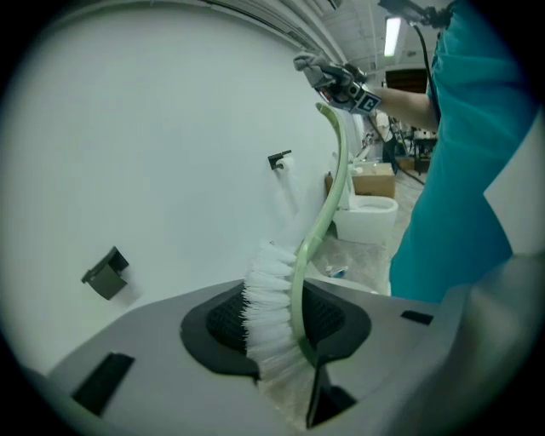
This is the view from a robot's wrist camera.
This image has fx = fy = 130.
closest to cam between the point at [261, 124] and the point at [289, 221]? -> The point at [261, 124].
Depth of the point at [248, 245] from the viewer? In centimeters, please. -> 79.2 cm.
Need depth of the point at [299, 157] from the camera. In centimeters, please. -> 112.6 cm.
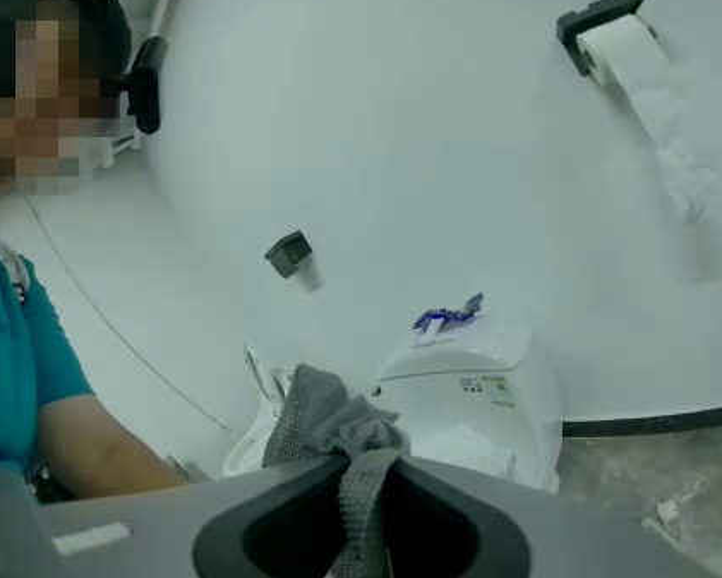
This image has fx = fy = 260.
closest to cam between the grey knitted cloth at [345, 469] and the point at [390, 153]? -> The grey knitted cloth at [345, 469].
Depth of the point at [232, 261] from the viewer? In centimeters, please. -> 143.5 cm.
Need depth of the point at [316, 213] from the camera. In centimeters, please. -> 92.9 cm.
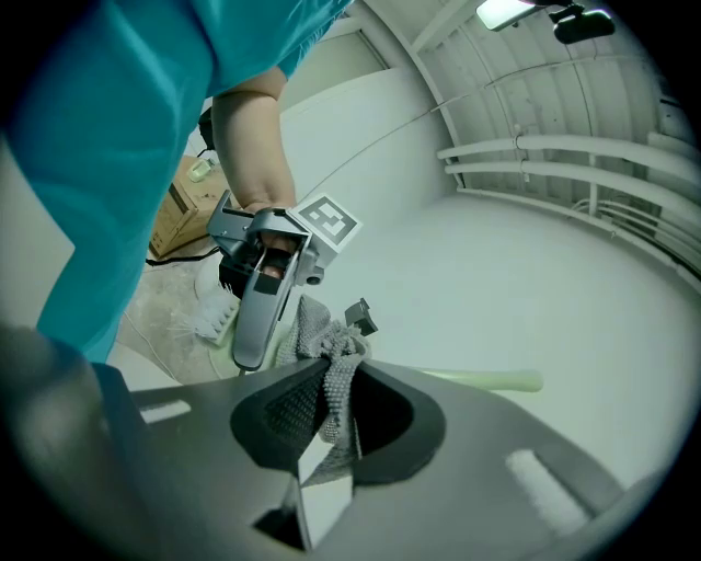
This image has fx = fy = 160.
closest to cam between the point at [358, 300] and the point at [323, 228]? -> The point at [323, 228].
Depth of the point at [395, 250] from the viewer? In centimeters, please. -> 128.7 cm.
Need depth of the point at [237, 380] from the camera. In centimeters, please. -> 6.1 cm.
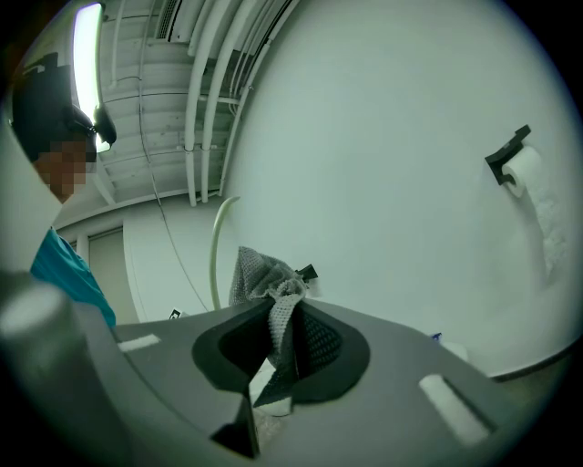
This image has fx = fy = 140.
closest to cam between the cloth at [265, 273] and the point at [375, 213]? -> The cloth at [265, 273].
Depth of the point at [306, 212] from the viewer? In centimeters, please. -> 81.3 cm.
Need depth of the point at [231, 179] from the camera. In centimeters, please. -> 155.6 cm.
